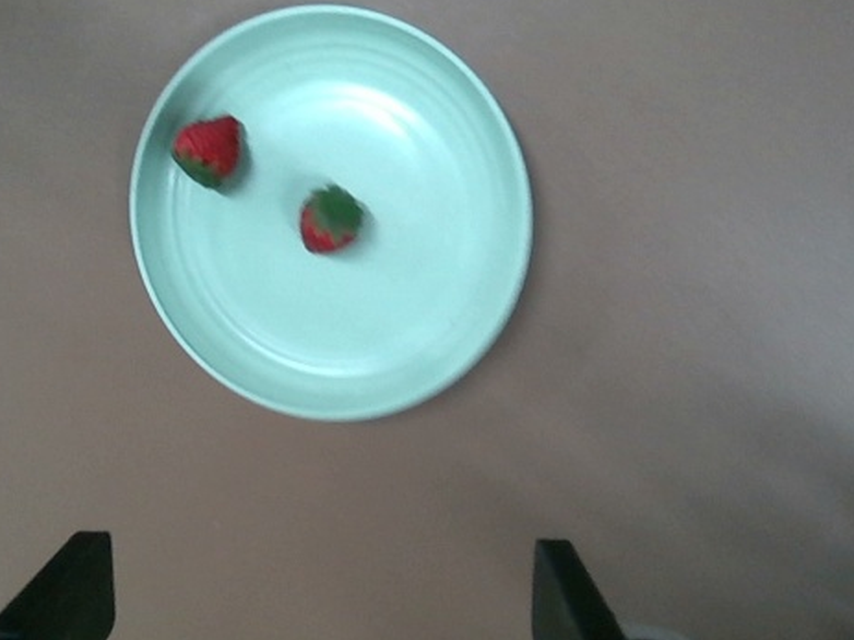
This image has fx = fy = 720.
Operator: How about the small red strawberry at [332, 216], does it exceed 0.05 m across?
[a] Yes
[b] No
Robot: [b]
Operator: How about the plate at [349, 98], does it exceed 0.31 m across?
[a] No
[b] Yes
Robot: [a]
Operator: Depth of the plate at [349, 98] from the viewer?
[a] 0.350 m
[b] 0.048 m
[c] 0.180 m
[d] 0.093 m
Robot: [a]
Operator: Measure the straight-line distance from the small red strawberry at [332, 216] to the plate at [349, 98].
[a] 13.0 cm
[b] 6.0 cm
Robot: [b]
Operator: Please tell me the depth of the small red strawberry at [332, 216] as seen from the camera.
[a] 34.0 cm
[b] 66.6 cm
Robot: [a]
